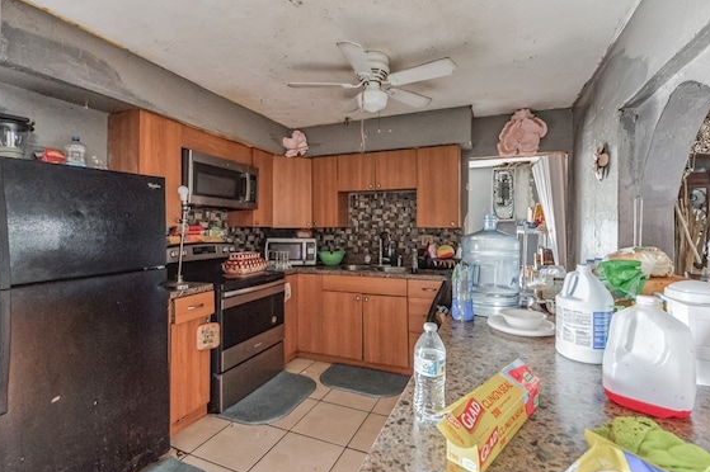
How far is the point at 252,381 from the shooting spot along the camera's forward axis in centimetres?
258

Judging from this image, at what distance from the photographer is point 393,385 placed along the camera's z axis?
273cm

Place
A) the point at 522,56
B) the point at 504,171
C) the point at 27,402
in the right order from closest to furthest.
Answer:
the point at 27,402 < the point at 522,56 < the point at 504,171

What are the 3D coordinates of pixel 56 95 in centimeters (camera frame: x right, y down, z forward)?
(-177, -84, 195)

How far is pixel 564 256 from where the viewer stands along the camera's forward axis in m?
3.22

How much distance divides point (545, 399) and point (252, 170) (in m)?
2.92

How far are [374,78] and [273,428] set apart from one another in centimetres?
226

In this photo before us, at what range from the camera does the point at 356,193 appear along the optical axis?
374cm

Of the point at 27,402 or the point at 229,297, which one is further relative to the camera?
the point at 229,297

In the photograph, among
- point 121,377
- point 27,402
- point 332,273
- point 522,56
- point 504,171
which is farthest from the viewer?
point 504,171

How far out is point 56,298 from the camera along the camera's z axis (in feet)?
4.59

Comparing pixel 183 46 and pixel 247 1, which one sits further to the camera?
pixel 183 46

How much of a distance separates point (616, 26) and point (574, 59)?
38 centimetres

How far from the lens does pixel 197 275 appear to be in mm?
2612

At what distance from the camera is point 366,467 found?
1.91 feet

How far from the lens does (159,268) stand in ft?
6.01

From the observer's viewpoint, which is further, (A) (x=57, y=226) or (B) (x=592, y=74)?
(B) (x=592, y=74)

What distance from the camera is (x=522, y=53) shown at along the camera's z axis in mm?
2039

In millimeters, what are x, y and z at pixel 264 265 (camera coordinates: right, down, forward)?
(-795, 258, 2958)

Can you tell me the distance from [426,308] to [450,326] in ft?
5.14

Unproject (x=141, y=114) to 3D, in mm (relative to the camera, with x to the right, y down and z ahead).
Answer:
(-1400, -798, 2166)

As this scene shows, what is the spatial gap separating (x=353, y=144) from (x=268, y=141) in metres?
0.85

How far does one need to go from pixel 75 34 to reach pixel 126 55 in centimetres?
27
